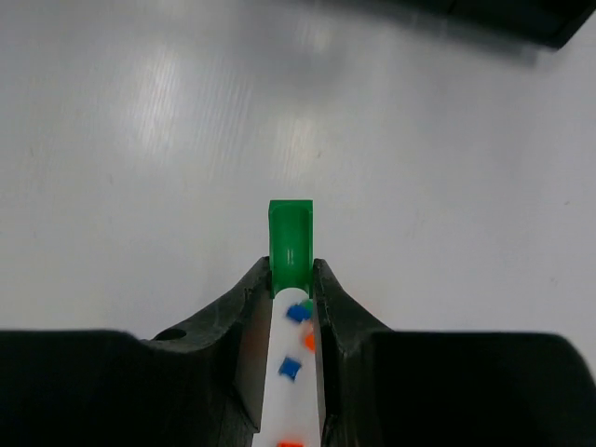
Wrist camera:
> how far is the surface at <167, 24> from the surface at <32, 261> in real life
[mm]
Just about 220 mm.
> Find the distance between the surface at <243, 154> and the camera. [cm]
Roughly 31.5 cm.
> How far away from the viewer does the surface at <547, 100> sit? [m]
0.367 m, roughly.
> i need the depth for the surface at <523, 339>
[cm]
The surface at <523, 339> sits about 3.6 cm away.
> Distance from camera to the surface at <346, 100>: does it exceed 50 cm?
No
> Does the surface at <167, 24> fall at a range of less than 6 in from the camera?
No
